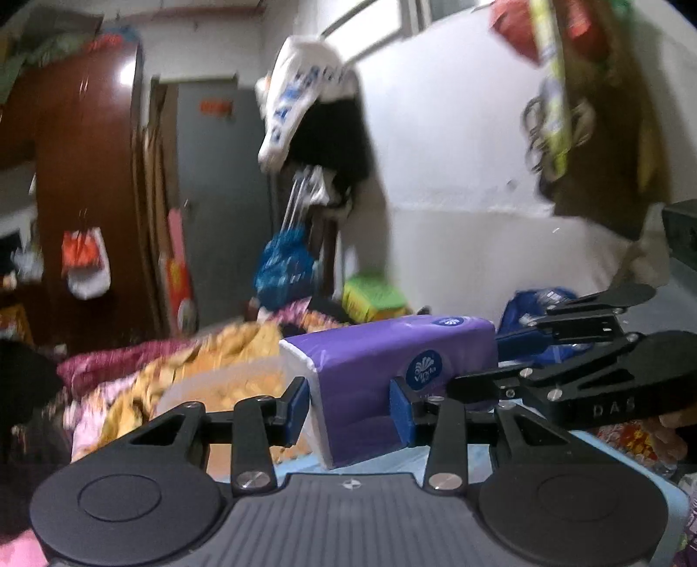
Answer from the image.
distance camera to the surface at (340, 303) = 1.3 m
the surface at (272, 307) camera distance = 1.5 m
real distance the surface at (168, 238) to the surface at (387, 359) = 2.6 m
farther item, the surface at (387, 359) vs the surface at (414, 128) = the surface at (414, 128)
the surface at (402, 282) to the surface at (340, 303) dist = 0.3 m
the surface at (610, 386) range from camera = 0.1 m
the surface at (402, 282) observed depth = 1.3 m
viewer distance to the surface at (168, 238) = 2.2 m
